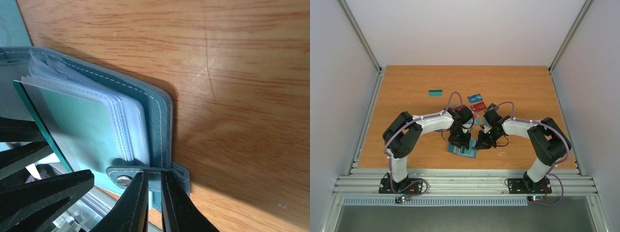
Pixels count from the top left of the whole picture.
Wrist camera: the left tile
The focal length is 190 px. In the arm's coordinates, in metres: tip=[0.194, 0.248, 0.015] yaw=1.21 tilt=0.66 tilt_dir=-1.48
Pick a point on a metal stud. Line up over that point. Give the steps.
Metal stud: pixel (124, 181)
Where the gripper would land: (154, 181)
Offset right in the picture ≈ -0.014 m
Offset up in the picture ≈ -0.004 m
Picture right, in the arm's axes = (cos(yaw), sin(yaw)) = (cos(1.21), sin(1.21)) = (0.353, 0.936)
Picture up, in the arm's axes = (-sin(yaw), cos(yaw)) = (-0.936, 0.353)
Move = offset right × picture right + offset up × picture up = -0.014 × (0.353, 0.936) + (-0.004) × (-0.936, 0.353) = (-0.001, -0.015) m
Target = tip + move = (0.194, 0.248) + (-0.001, -0.015) = (0.193, 0.233) m
Length of the move = √((-0.001)² + (-0.015)²) = 0.015 m
Lined up before moving (within 0.02 m)? 0.015 < 0.02, so yes
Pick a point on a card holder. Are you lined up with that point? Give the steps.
Card holder: pixel (160, 121)
Where the gripper would land: (154, 181)
Offset right in the picture ≈ 0.000 m
Offset up in the picture ≈ 0.040 m
Picture right, in the arm's axes = (cos(yaw), sin(yaw)) = (cos(1.21), sin(1.21)) = (0.353, 0.936)
Picture up, in the arm's axes = (-sin(yaw), cos(yaw)) = (-0.936, 0.353)
Move = offset right × picture right + offset up × picture up = 0.000 × (0.353, 0.936) + 0.040 × (-0.936, 0.353) = (-0.037, 0.014) m
Target = tip + move = (0.194, 0.248) + (-0.037, 0.014) = (0.157, 0.262) m
Length of the move = √((-0.037)² + 0.014²) = 0.040 m
Lined up (within 0.02 m)? 0.040 ≥ 0.02, so no
